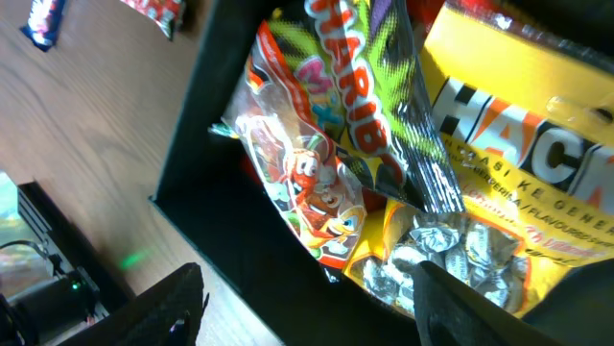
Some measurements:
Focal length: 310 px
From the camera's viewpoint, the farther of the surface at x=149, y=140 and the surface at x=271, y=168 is the surface at x=149, y=140.
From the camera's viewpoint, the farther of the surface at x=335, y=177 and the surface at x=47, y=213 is the surface at x=47, y=213.
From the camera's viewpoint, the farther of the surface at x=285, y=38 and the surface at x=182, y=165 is the surface at x=182, y=165.
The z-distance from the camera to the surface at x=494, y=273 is 12.9 cm.
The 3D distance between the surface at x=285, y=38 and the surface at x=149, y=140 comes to 22.5 cm.
